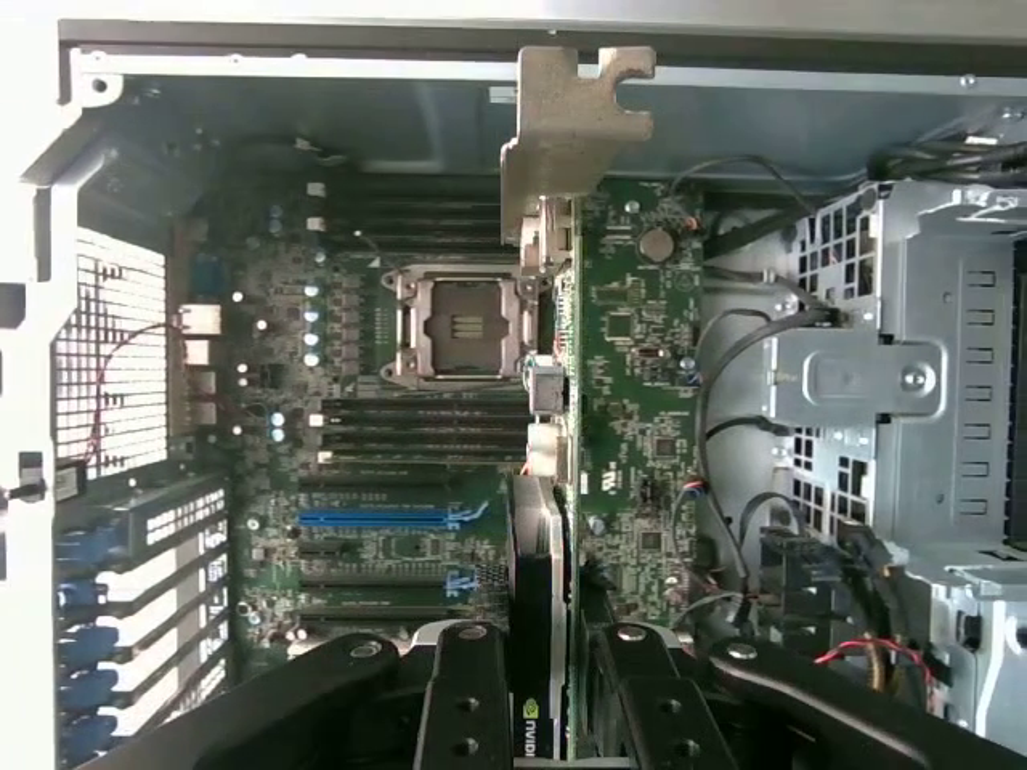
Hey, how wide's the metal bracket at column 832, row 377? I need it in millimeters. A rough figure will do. 48 mm
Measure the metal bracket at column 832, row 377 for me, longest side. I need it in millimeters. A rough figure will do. 87 mm
